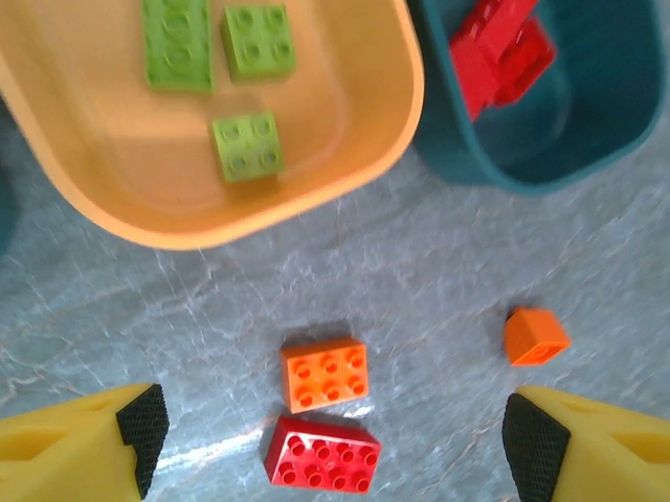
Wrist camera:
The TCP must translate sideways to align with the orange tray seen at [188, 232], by 0.058 metres to the left.
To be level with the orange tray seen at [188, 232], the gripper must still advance 0.080 metres.
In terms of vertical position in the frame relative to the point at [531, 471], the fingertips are further up.
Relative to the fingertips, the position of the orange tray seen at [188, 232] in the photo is higher.
